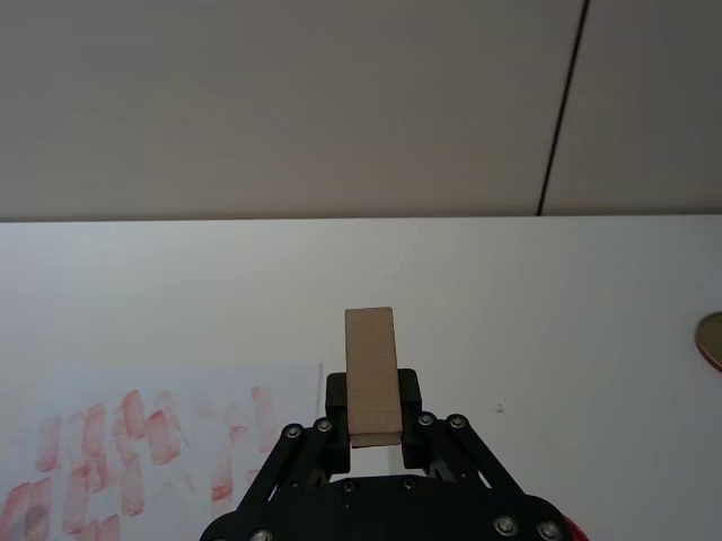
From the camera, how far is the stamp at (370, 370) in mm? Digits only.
158
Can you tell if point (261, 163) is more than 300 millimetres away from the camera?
yes
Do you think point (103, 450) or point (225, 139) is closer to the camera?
point (103, 450)
